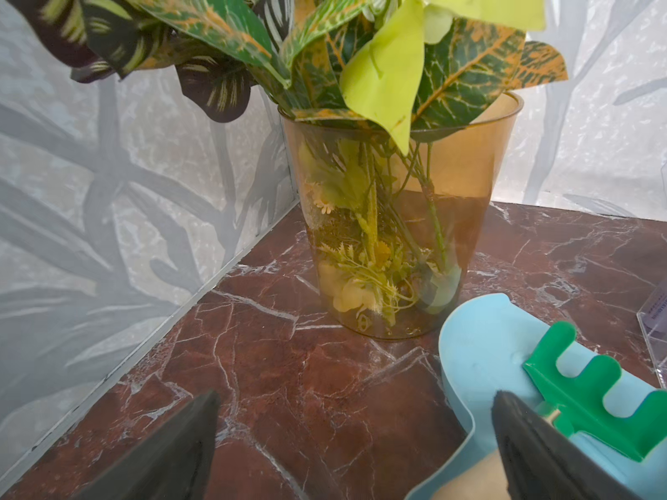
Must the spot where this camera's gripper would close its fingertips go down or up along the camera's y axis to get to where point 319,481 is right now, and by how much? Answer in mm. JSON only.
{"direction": "down", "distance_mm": 80}

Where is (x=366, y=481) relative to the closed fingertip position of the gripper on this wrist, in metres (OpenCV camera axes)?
(0.013, 0.079, 0.071)

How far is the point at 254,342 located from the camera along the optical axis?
25.2 centimetres

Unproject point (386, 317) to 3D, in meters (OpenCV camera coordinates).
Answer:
(0.045, 0.053, 0.233)

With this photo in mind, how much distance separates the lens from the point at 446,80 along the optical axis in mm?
133

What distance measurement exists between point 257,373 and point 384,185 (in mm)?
169

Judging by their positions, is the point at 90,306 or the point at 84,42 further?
the point at 90,306

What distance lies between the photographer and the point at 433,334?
239 mm

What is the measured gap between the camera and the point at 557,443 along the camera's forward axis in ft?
0.210

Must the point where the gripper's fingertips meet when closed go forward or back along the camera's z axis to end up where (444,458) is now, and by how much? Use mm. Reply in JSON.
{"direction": "forward", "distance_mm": 75}

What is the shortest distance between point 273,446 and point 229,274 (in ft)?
0.611

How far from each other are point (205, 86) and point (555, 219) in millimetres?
420

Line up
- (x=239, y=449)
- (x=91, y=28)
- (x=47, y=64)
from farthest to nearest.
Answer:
(x=47, y=64) → (x=239, y=449) → (x=91, y=28)

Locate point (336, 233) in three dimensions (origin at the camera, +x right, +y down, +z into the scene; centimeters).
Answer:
(0.3, -1.1, 20.2)

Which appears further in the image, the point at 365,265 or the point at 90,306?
the point at 90,306

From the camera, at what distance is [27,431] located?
0.245 metres

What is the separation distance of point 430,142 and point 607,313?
0.245 m

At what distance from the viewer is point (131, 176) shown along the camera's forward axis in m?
0.292

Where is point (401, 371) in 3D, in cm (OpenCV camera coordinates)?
(5.4, 8.9, 21.6)

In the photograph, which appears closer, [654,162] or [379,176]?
[379,176]

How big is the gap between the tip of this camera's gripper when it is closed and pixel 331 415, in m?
0.119

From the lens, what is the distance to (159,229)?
0.324 metres

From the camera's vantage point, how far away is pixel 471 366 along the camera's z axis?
209mm

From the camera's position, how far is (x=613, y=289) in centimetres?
25.7

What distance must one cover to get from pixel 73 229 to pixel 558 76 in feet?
1.163

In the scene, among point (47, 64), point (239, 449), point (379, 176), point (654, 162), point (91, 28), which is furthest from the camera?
point (654, 162)
